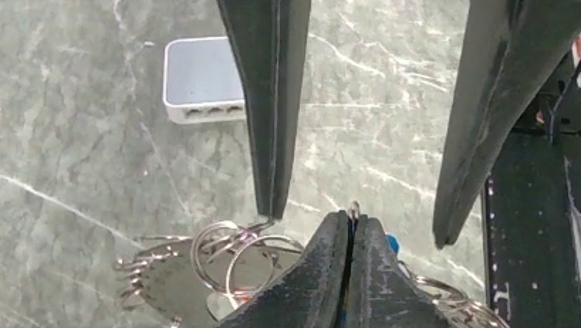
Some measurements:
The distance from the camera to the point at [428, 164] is 466mm.
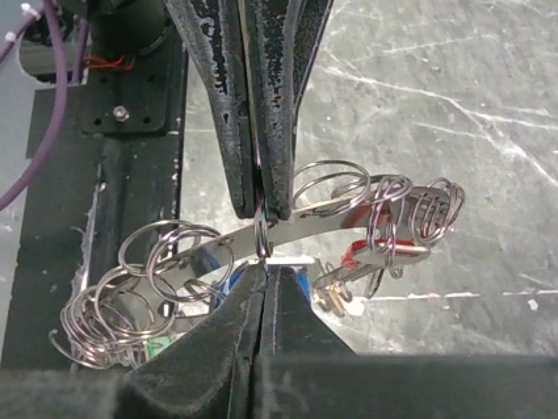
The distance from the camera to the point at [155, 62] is 483mm.
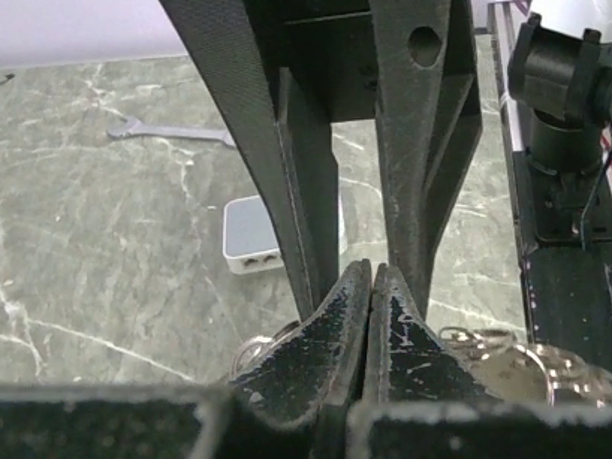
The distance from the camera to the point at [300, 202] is 169mm.
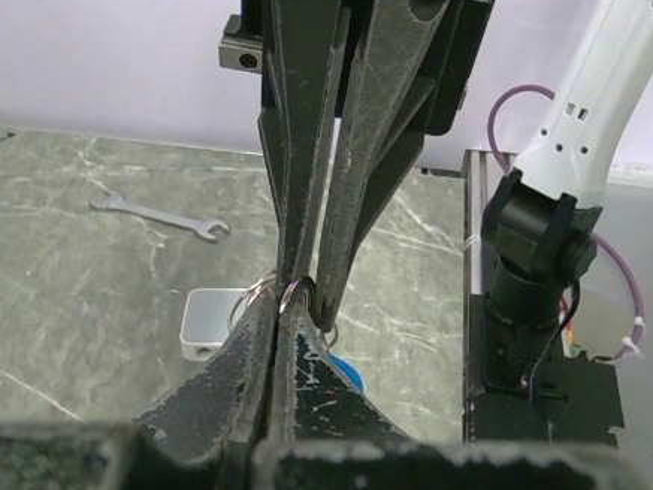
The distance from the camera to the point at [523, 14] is 731mm.
